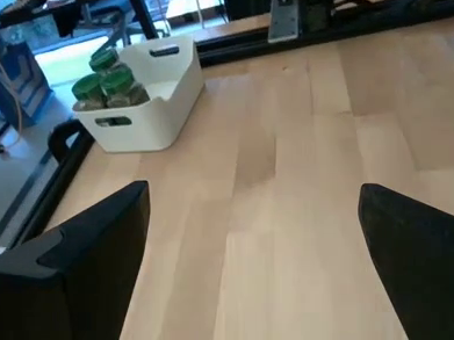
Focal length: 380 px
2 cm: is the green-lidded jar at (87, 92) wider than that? Yes.
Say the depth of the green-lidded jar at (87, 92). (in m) 0.485 m.
